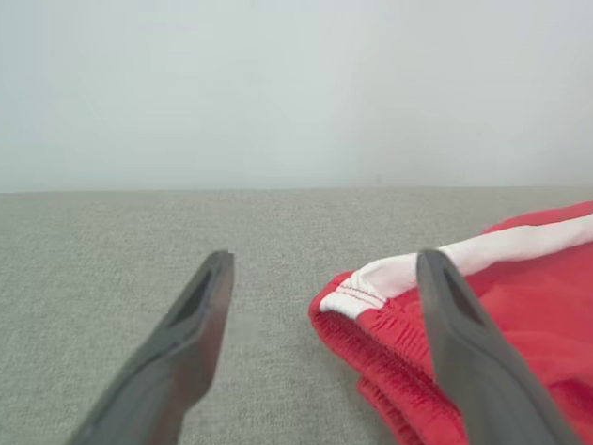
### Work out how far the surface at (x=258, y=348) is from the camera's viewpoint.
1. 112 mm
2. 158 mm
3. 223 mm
3

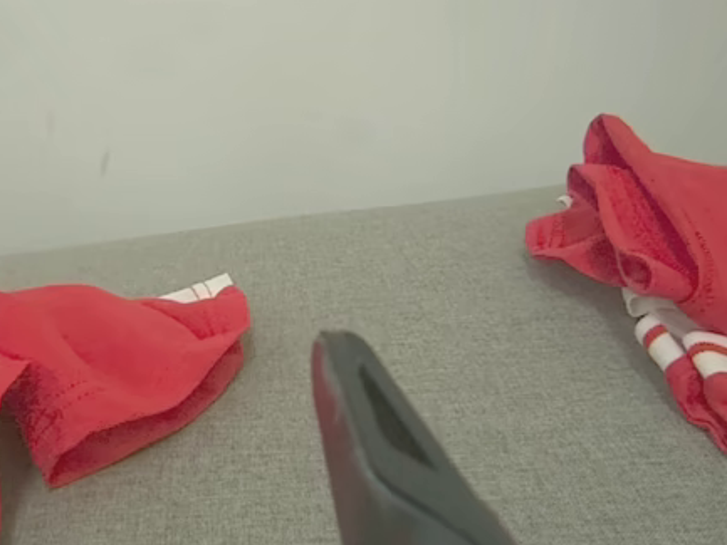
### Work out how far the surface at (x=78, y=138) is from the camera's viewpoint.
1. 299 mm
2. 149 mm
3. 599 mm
3

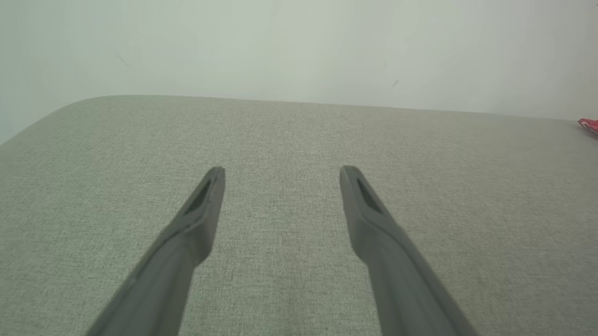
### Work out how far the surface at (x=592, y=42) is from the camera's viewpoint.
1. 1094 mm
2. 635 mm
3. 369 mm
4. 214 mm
2

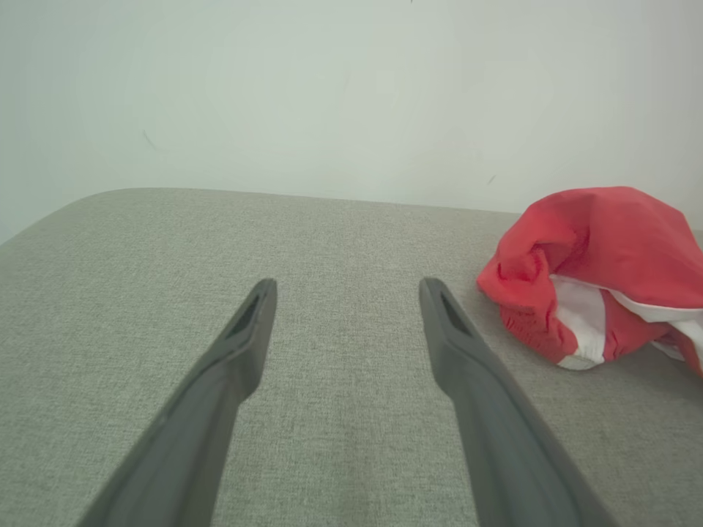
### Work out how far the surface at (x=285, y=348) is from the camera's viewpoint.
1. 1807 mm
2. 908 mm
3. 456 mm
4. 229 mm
4

